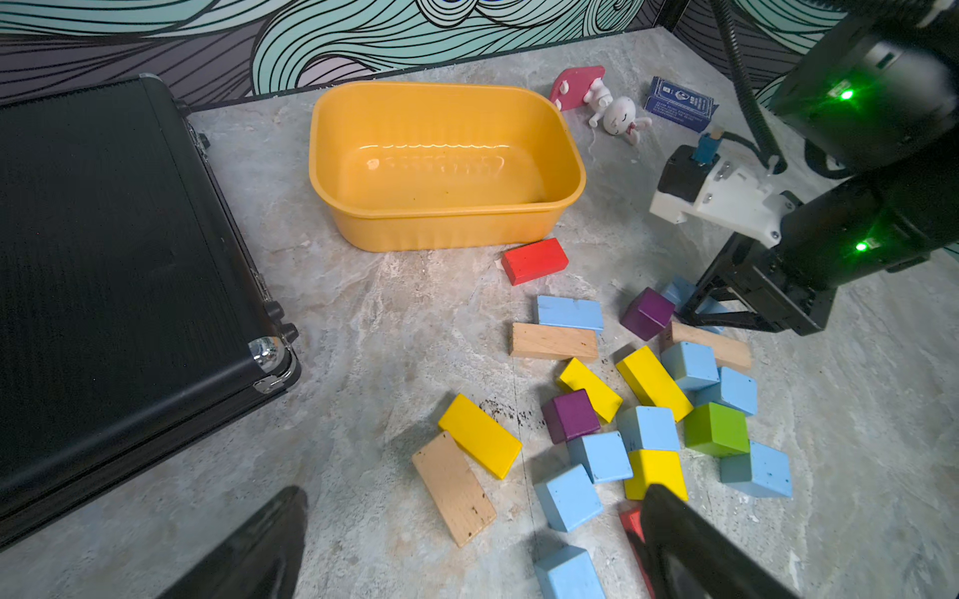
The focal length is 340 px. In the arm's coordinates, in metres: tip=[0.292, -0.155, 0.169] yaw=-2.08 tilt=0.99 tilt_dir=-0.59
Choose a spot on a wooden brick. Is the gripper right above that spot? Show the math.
Wooden brick: at (453, 487)
Going straight down, the gripper lands at: (448, 503)
Offset right in the picture: about 0.003 m
Offset up in the picture: about 0.009 m
Picture right, in the arm's axes = (cos(yaw), sin(yaw)) = (cos(-2.08), sin(-2.08)) = (-0.487, -0.873)
Picture up, in the arm's axes = (-sin(yaw), cos(yaw)) = (0.873, -0.487)
Move = offset right * picture right + offset up * picture up = 0.003 * (-0.487, -0.873) + 0.009 * (0.873, -0.487) = (0.006, -0.007) m
Target = tip + move = (0.292, -0.155) + (0.006, -0.007) = (0.298, -0.162) m
Distance to move = sqrt(0.006^2 + (-0.007)^2) = 0.009 m
Lined up (within 0.02 m)? 0.009 < 0.02, so yes
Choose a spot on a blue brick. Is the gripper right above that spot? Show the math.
Blue brick: at (570, 312)
Going straight down, the gripper lands at: (448, 503)
Offset right in the picture: about 0.105 m
Offset up in the picture: about 0.142 m
Picture right, in the arm's axes = (cos(yaw), sin(yaw)) = (cos(-2.08), sin(-2.08)) = (-0.487, -0.873)
Picture up, in the arm's axes = (-sin(yaw), cos(yaw)) = (0.873, -0.487)
Move = offset right * picture right + offset up * picture up = 0.105 * (-0.487, -0.873) + 0.142 * (0.873, -0.487) = (0.073, -0.161) m
Target = tip + move = (0.292, -0.155) + (0.073, -0.161) = (0.365, -0.316) m
Distance to move = sqrt(0.073^2 + (-0.161)^2) = 0.177 m
Lined up (within 0.02 m)? 0.177 >= 0.02, so no
